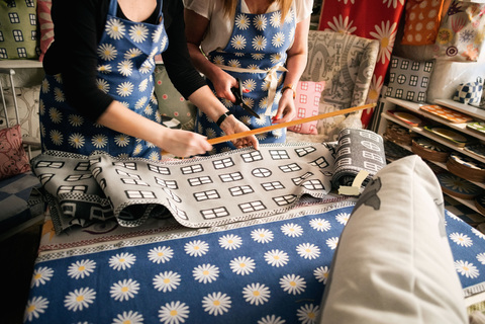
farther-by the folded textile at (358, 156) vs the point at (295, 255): 0.27 m.
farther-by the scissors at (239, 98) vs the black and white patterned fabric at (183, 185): 0.29 m.
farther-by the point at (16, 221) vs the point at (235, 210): 0.88 m.
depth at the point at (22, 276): 2.21 m.
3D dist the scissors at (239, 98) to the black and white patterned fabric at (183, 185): 0.45 m.
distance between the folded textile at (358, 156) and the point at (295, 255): 0.44 m.
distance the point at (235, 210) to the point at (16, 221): 1.37 m.
